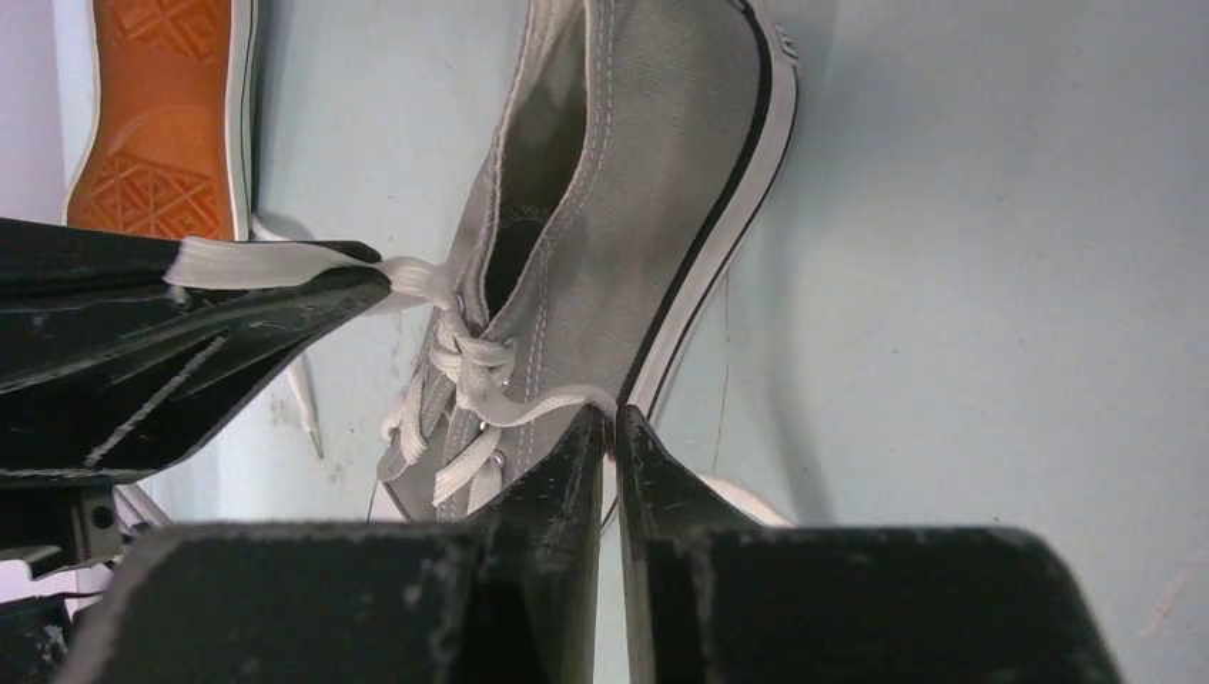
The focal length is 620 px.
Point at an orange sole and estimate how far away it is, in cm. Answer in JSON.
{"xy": [153, 185], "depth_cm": 32.1}
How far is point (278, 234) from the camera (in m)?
0.345
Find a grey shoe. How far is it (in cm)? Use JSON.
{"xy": [632, 164], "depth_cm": 15.6}
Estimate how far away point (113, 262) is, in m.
0.126
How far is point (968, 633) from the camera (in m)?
0.030
